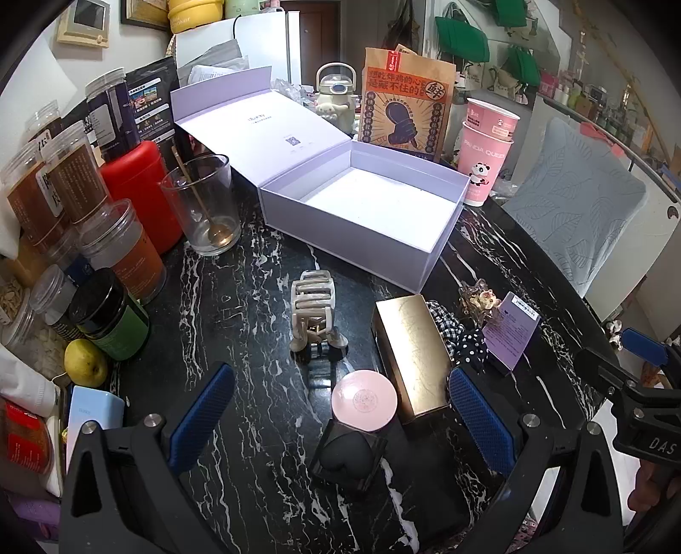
The range from the camera to the red canister seen at <140, 192> is 23.1 cm.
Along the camera's viewing axis, the printed paper bag seen at <404, 107> is 35.2 cm out.
The actual distance between the surface at <274, 136> and the lavender gift box seen at <361, 209> is close to 17.9 cm.
The distance between the lens and the lavender gift box seen at <361, 209> is 36.2 cm.
distance from the black marble counter seen at <238, 298> to the spoon seen at <220, 234> is roughly 8.7 cm
The printed paper bag seen at <404, 107> and the red canister seen at <140, 192> sit about 41.4 cm from each other.
